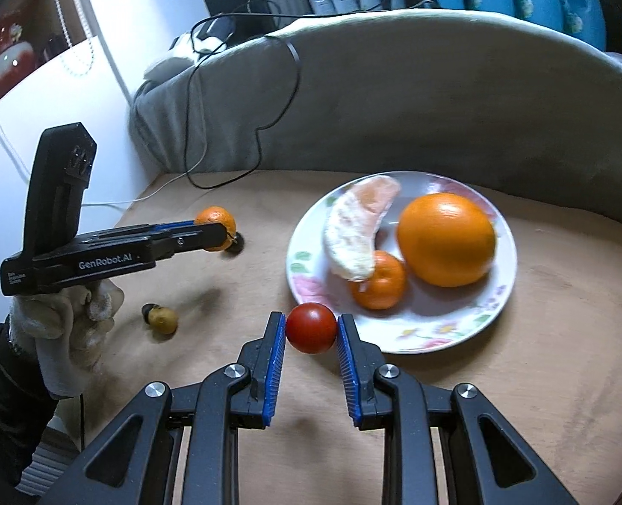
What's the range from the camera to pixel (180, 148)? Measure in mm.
420
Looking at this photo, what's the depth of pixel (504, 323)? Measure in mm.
145
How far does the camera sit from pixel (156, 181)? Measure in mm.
483
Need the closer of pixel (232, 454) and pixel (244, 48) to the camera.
pixel (232, 454)
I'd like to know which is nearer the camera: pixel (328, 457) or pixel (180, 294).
pixel (328, 457)
